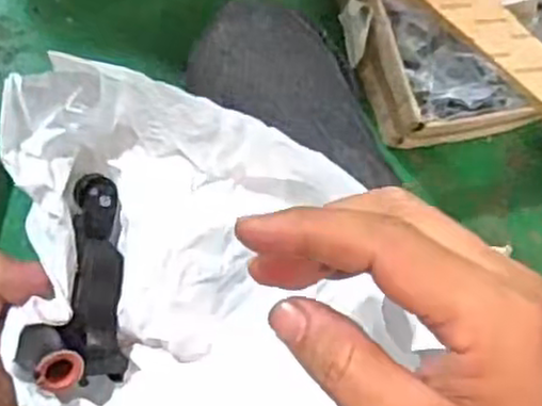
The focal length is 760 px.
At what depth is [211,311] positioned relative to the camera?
36.4cm

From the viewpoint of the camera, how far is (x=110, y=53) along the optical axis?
1.189 meters

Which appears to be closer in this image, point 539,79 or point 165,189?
point 165,189

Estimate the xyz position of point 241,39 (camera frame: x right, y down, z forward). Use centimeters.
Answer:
(-1.9, -11.3, 54.8)

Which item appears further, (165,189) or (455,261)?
(165,189)

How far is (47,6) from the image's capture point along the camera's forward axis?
3.721 ft

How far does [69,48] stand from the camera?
1162 mm

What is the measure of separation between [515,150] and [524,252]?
0.160m

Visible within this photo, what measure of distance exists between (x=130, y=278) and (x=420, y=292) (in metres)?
0.163

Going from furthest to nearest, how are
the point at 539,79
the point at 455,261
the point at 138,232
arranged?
1. the point at 539,79
2. the point at 138,232
3. the point at 455,261

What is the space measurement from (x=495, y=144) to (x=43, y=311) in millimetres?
907

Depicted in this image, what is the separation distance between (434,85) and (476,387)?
782mm

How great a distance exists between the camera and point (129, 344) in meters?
0.367

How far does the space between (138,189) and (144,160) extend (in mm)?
14

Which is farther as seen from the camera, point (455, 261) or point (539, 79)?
point (539, 79)

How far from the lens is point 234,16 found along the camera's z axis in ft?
1.892

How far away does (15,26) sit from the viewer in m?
1.128

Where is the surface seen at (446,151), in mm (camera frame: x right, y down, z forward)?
(265, -76, 1129)

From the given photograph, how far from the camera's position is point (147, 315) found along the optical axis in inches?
13.84

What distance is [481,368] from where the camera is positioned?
0.730 ft

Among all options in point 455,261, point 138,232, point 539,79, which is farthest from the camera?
point 539,79

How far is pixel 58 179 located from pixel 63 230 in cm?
2.3

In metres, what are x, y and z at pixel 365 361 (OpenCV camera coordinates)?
(0.030, 0.051, 0.239)
